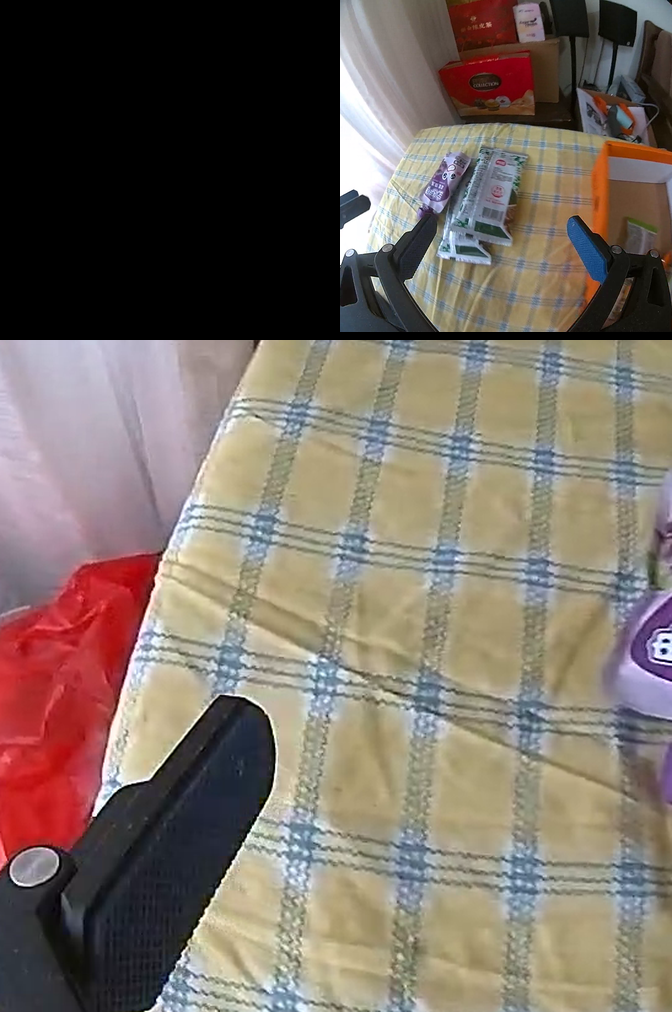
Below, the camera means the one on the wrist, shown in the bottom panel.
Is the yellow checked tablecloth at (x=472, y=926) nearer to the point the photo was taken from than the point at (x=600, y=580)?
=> yes
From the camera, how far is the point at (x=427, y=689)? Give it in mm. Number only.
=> 216
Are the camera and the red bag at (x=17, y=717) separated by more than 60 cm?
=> no
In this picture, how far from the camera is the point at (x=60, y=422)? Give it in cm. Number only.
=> 30.6
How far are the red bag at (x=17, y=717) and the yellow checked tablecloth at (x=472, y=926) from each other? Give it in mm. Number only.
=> 220
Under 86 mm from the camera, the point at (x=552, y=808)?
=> no
